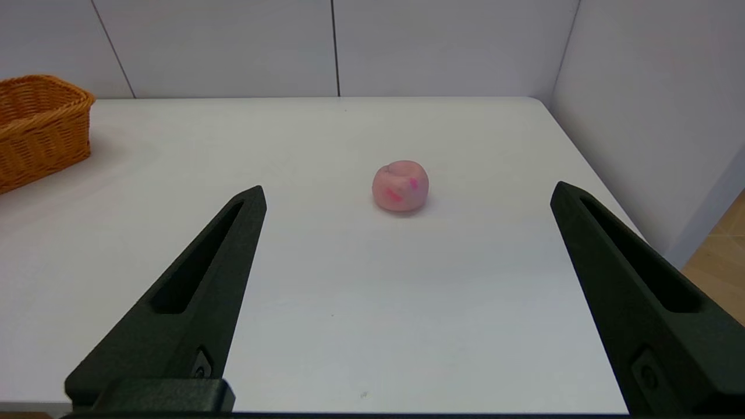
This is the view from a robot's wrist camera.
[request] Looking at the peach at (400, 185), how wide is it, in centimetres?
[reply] 6.1 centimetres
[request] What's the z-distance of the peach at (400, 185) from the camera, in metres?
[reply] 0.392 metres
